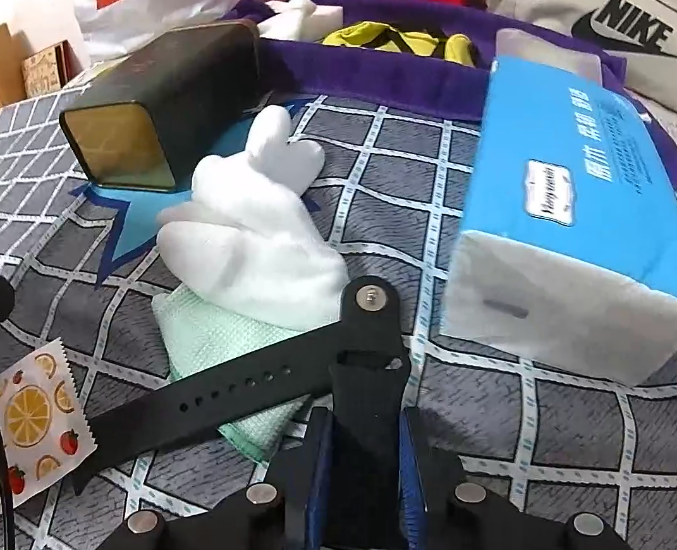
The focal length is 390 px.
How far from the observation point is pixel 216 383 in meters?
0.122

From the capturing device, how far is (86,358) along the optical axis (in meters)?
0.139

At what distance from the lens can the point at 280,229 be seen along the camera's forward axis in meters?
0.135

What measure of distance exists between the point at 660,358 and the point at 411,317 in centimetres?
9.5

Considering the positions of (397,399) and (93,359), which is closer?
(397,399)

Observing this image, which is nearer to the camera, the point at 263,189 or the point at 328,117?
the point at 263,189

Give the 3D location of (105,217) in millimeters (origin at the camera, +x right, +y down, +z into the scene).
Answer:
(-136, -37, 197)

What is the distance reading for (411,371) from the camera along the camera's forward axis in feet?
0.418

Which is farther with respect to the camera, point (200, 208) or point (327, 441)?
point (200, 208)

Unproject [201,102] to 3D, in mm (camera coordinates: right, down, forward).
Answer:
(-79, -100, 199)

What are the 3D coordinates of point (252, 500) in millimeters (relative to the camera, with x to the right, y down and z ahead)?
(-19, 47, 71)

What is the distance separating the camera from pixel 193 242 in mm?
137

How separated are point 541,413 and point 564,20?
0.402 metres

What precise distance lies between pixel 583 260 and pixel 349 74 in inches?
8.02

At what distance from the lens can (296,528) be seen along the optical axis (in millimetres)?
66

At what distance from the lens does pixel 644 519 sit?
8.4cm

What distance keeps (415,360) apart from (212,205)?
94mm

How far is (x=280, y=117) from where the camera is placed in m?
0.181

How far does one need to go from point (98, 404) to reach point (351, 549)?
4.34 inches

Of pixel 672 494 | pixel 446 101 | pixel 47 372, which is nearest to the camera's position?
pixel 672 494

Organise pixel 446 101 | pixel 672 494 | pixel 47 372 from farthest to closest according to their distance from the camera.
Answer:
pixel 446 101 → pixel 47 372 → pixel 672 494

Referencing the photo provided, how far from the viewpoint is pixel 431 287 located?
6.01 inches

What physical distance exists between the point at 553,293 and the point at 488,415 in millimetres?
47
